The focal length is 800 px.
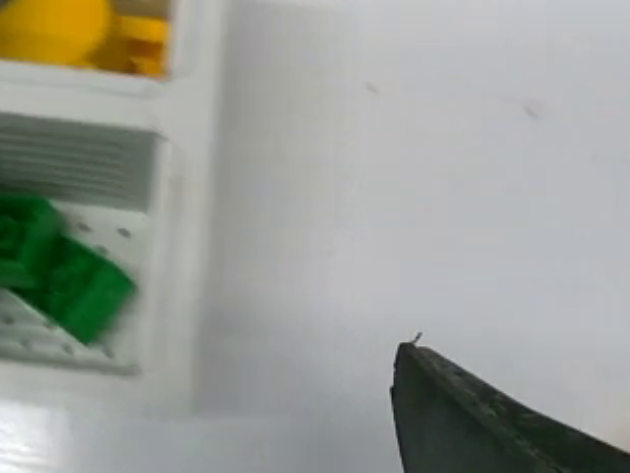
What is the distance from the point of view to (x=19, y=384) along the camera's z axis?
217 mm

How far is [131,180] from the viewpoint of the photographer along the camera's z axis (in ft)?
0.972

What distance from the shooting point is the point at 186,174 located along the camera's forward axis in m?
0.241

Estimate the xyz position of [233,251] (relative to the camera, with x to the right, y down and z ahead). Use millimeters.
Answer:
(-38, 7, 371)

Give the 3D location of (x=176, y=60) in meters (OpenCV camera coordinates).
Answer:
(-0.044, -0.055, 0.249)

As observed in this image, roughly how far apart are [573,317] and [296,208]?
5.58 inches

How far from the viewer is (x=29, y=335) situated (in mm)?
322

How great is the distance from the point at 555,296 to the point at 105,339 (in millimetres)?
214

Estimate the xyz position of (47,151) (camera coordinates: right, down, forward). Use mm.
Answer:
(-92, -29, 268)

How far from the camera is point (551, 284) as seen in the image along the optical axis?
1.314 ft

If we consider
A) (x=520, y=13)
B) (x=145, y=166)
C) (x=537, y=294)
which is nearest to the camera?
(x=145, y=166)

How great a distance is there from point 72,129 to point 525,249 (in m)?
0.238

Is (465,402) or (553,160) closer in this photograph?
(465,402)

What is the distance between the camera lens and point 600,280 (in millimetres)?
406

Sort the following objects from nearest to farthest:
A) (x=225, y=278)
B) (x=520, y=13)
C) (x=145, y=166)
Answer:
1. (x=145, y=166)
2. (x=225, y=278)
3. (x=520, y=13)

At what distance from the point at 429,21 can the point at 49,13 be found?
200 millimetres

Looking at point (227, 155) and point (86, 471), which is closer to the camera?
point (86, 471)

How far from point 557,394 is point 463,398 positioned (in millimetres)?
294

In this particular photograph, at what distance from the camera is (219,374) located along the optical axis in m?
0.357

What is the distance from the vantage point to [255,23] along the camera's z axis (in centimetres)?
39.9

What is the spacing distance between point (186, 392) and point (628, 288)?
0.261 metres

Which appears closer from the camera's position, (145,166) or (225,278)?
(145,166)

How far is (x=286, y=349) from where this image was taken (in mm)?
366
